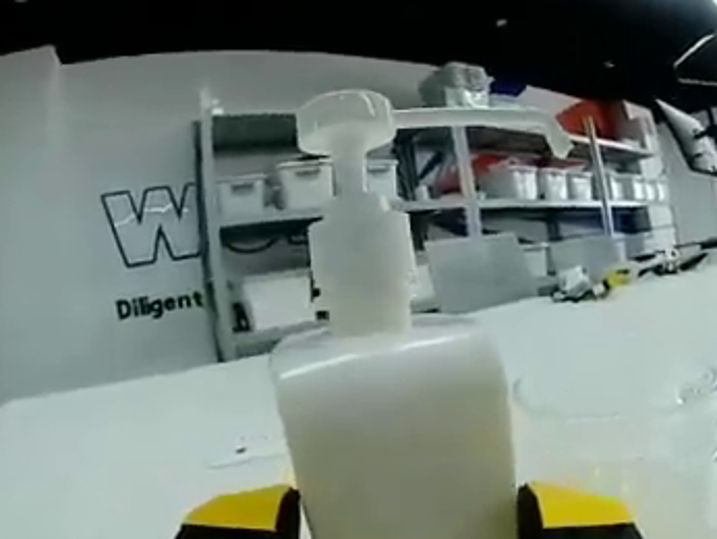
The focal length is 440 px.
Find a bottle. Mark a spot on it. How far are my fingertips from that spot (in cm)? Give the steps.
Where the fingertips would meet: at (395, 466), depth ~ 12.4 cm
Bottle: at (390, 399), depth ~ 10.2 cm
Forward = object depth - fingertip depth = 10.2 - 12.4 = -2.2 cm
Right of the fingertips ~ -0.1 cm
Down from the fingertips ~ -2.7 cm
Total distance = sqrt(forward**2 + right**2 + down**2) = sqrt((-2.2)**2 + (-0.1)**2 + (-2.7)**2) = 3.5 cm
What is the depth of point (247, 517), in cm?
9.0
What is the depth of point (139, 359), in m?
2.166
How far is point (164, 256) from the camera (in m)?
2.256
